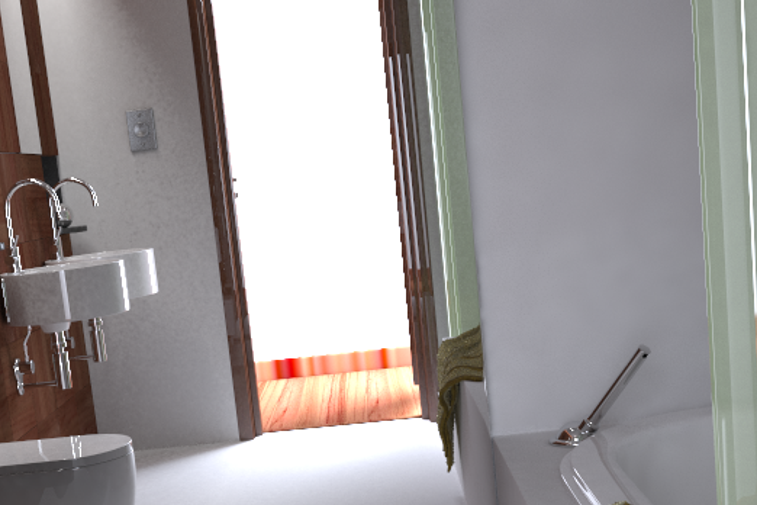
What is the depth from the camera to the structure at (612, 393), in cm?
266.7
